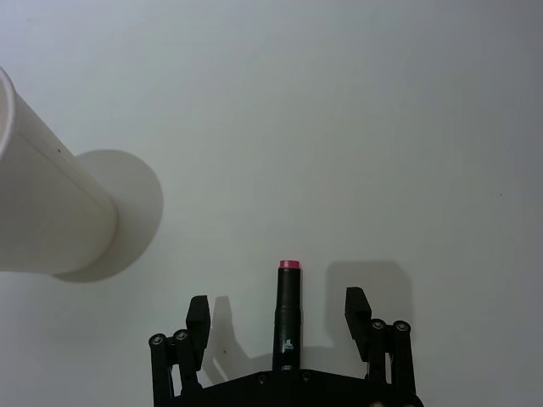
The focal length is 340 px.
Depth of the pen holder near x=42, y=213 from the viewer (millimeters)? Roughly is fine. Leave out the unit. 145
Tell me how far into the scene point x=150, y=303 sits, measured from the camera. Use millimeters. Roughly is fine. Leave out the unit. 212
How far off is the pen holder near x=42, y=213 from point x=150, y=303 (millimeters)? Roughly is fine. Leave out the unit. 93
How far away does point x=155, y=185 sit from the point where this was shot (millimeters)? Roughly is fine. Leave out the unit. 236
From this vantage point, how far off is point x=424, y=48 (millimeters)? Roughly is fine. Leave out the unit. 271
Compared with point x=204, y=209, is point x=101, y=203 farther from the camera? No.
Estimate, in the real 3D scene, the distance from point x=155, y=185 to point x=256, y=389. Use millimeters. Roughly is fine. Leave out the unit. 164
How far is point x=293, y=83 to point x=101, y=203 (millimeters)? Roughly is fine. Leave out the unit. 166
